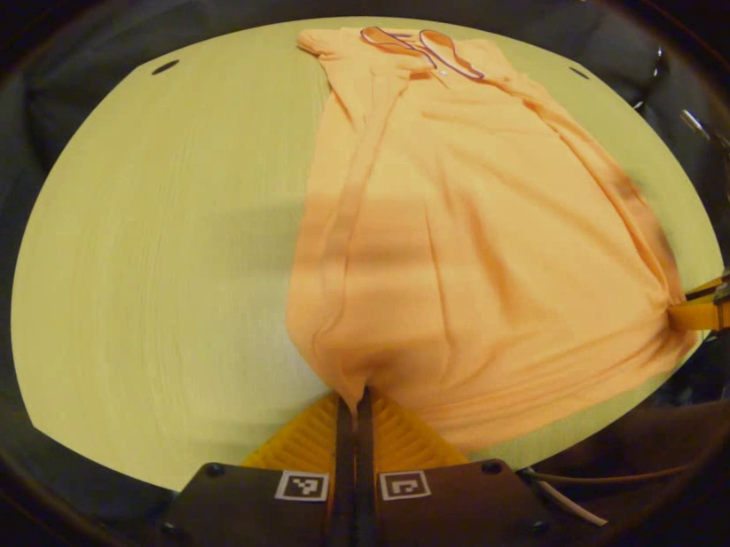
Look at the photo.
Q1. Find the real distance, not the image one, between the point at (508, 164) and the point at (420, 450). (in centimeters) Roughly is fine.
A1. Around 22cm.

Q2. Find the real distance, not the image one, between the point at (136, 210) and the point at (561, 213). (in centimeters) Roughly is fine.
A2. Around 35cm.

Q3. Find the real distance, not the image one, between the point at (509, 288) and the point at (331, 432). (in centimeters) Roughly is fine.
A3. Around 13cm.

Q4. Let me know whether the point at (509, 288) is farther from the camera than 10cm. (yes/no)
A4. yes

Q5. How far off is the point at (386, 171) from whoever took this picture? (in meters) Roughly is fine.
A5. Its depth is about 0.18m.

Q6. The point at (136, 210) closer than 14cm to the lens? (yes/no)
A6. no

